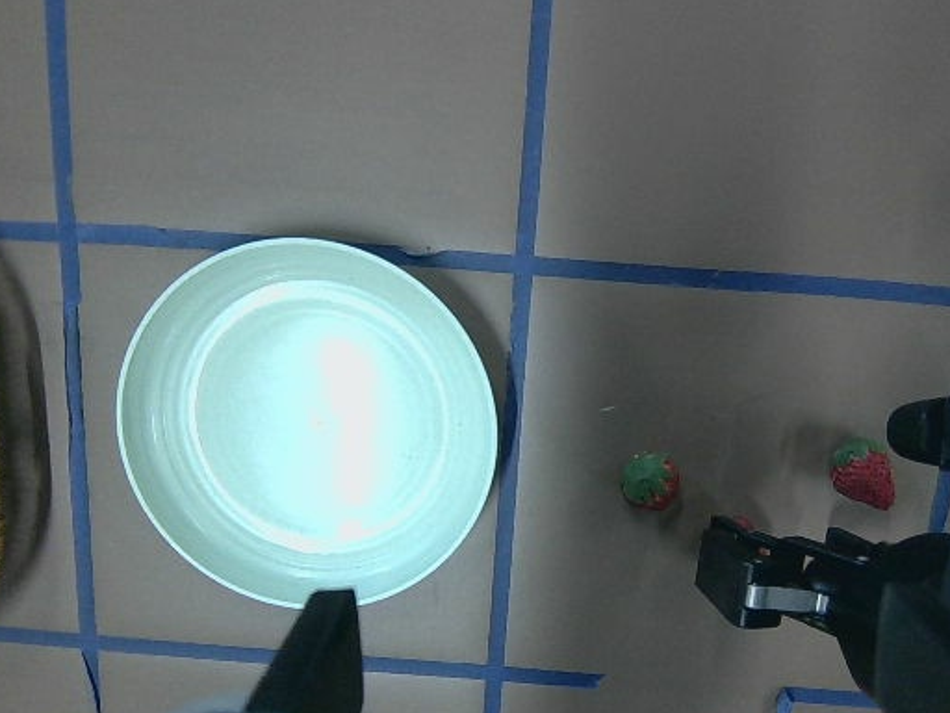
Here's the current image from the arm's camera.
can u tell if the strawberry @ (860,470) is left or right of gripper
right
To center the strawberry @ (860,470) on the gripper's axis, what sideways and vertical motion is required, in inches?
right 5, then down 2
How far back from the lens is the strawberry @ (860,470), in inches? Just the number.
17
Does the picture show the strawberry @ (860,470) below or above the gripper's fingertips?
above
